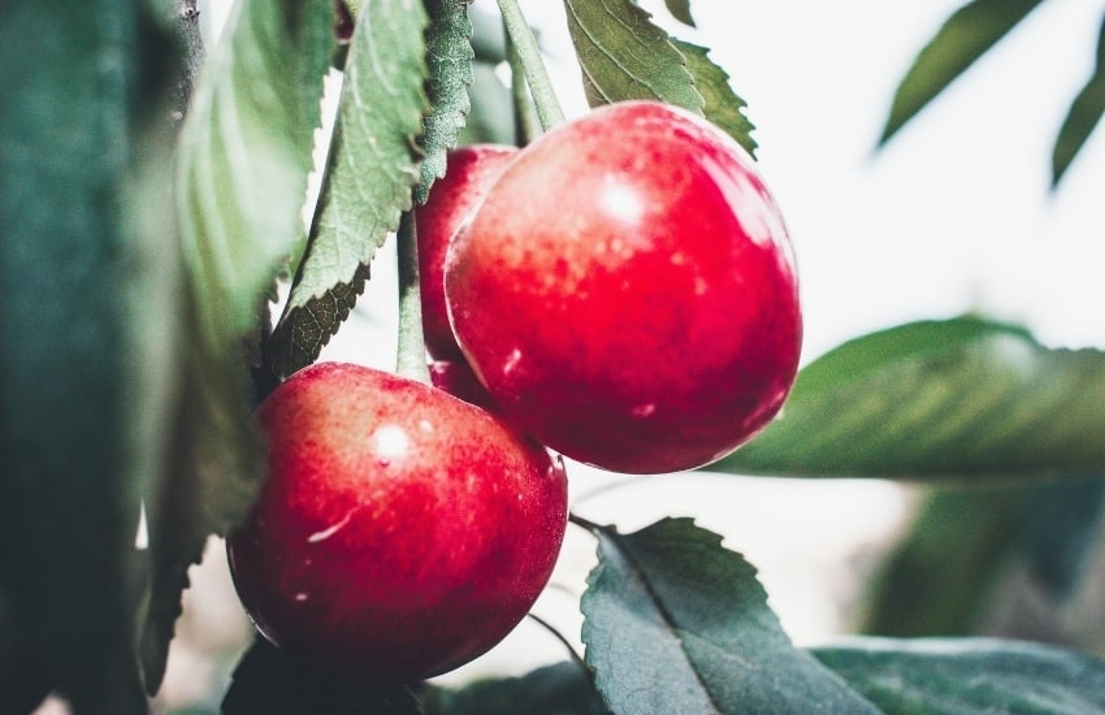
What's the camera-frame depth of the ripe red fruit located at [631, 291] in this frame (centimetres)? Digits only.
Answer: 9.7
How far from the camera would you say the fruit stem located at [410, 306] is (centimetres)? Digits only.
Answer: 11.1
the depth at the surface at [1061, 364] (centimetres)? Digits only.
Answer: 16.5
